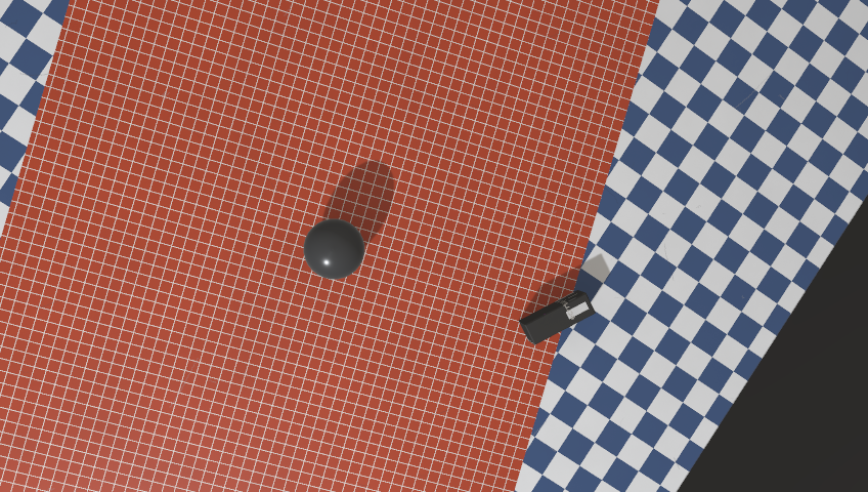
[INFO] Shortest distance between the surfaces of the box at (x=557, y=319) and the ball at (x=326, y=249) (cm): 12.6cm
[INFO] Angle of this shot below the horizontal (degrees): 85 deg
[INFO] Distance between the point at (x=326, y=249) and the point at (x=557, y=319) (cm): 17.4cm
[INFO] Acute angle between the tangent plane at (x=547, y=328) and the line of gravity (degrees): 90 deg
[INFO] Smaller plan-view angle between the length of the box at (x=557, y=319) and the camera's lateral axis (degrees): 27 deg
